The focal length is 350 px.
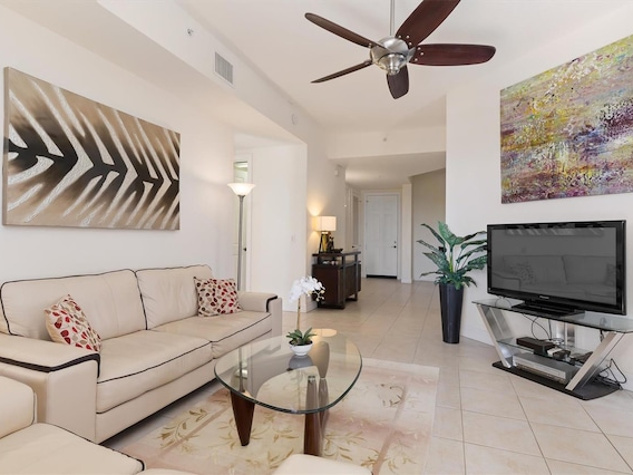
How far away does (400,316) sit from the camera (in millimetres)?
5012

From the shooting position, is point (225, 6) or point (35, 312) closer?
point (35, 312)

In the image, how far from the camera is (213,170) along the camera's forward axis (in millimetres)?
4049

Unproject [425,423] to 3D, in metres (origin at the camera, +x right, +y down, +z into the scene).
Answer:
(0.66, 1.13, 2.10)

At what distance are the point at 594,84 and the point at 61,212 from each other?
4148mm

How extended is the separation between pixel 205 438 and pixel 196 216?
238cm

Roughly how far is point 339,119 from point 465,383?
3.98 m

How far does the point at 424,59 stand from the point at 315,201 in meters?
3.38

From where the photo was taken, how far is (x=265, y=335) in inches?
125

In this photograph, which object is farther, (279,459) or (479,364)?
(479,364)

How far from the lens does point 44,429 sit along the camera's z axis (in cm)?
130

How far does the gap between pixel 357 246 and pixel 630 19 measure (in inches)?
290

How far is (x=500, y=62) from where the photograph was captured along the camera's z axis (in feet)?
11.2

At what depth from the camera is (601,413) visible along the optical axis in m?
2.19

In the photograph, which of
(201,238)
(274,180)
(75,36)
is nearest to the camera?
(75,36)

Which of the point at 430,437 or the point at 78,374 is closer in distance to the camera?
the point at 78,374

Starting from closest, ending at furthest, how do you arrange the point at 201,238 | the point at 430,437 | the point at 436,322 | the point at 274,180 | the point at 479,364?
the point at 430,437 < the point at 479,364 < the point at 201,238 < the point at 436,322 < the point at 274,180

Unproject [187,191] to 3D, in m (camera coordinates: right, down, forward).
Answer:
(-1.33, -0.48, 3.65)

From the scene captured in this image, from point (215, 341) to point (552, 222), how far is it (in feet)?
9.48

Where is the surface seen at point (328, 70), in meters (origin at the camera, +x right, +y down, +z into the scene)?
(0.13, -1.75, 3.66)

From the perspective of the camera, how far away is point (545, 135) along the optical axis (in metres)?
3.08

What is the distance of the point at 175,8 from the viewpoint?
102 inches

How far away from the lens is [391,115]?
495 cm
